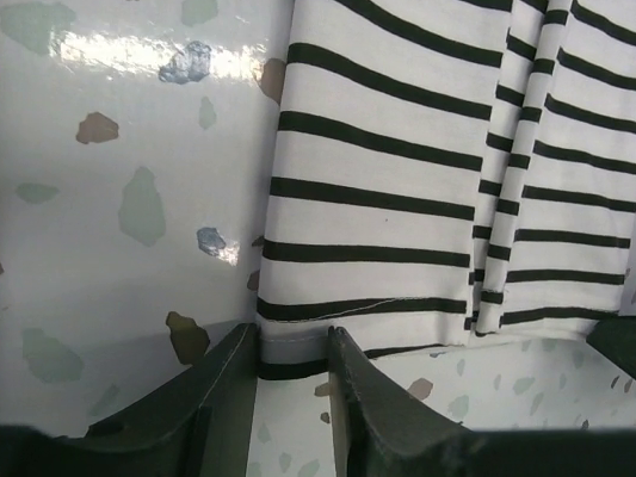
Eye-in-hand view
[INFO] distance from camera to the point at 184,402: 84 millimetres
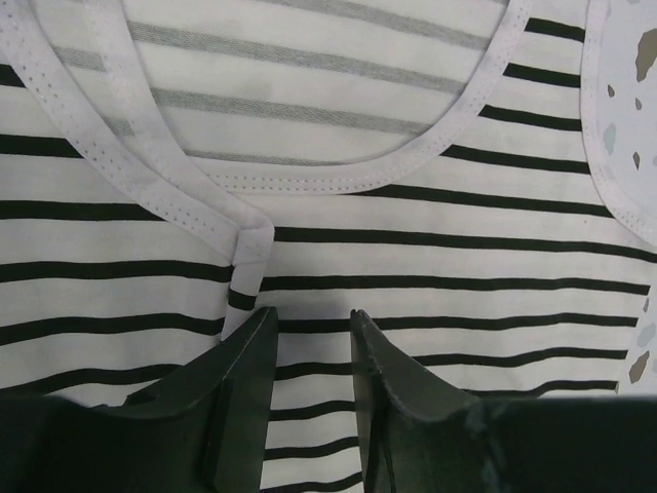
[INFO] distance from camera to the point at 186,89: 129 millimetres
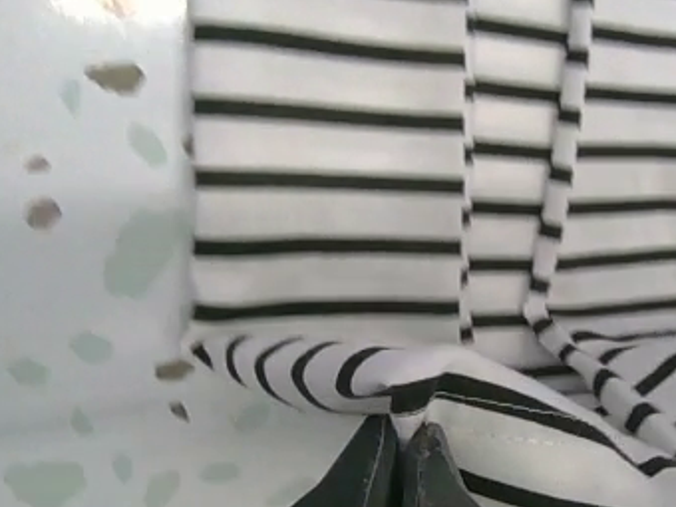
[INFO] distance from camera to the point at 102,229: 214 millimetres
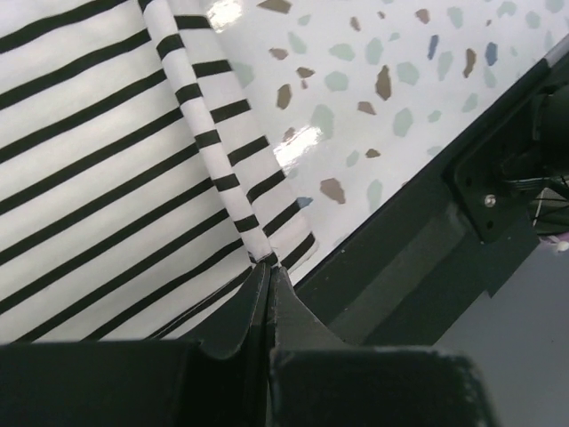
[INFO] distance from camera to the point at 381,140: 221 millimetres
